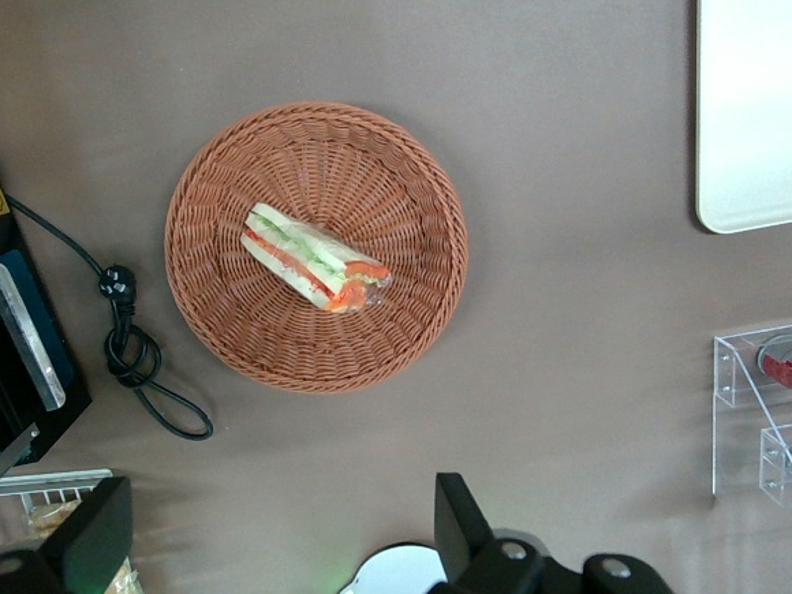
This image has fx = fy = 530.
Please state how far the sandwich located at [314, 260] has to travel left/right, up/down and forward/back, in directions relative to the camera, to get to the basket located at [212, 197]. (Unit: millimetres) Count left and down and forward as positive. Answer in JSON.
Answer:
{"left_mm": 108, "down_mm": -64, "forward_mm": 66}
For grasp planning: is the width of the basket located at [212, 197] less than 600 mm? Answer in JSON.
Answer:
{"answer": true}
